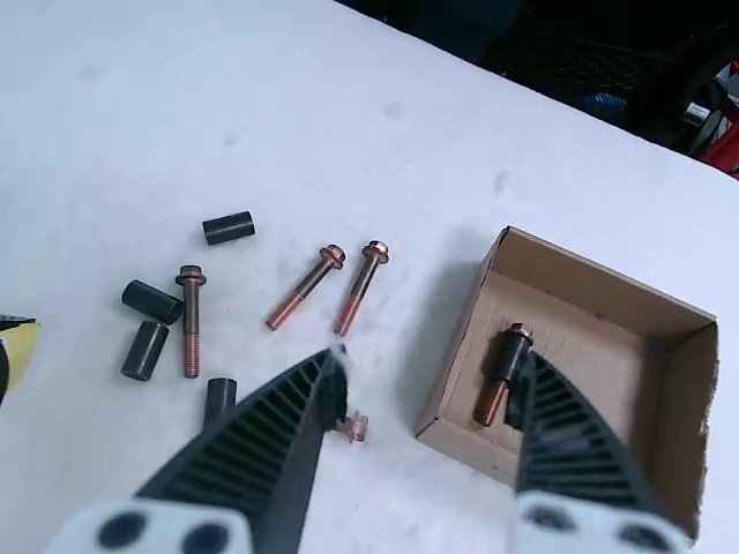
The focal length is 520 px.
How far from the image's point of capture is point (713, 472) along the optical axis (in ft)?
1.189

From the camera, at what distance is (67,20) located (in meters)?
0.439

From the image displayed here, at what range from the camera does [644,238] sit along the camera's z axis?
17.58 inches

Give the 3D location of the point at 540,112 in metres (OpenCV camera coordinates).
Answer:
(0.151, -0.155, 0.492)

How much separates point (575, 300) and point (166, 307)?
0.950 ft

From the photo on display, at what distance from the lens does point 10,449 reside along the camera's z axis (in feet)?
0.969

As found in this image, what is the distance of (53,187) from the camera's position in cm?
37.0

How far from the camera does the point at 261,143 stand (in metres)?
0.419

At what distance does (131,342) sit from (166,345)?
22 millimetres

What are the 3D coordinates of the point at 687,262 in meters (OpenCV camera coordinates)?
(0.260, -0.013, 0.443)

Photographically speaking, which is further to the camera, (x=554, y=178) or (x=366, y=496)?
(x=554, y=178)

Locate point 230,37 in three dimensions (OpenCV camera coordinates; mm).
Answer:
(-133, -213, 463)

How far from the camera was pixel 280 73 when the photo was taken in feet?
1.493

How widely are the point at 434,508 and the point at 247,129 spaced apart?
31.4 centimetres

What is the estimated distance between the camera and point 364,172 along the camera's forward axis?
0.424 metres

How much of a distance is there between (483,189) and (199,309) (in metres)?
0.245

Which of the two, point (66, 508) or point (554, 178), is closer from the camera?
point (66, 508)

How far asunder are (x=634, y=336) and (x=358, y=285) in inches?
8.43

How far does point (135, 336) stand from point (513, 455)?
23.5 centimetres

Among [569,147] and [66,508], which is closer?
[66,508]

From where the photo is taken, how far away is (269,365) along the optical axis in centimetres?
34.2
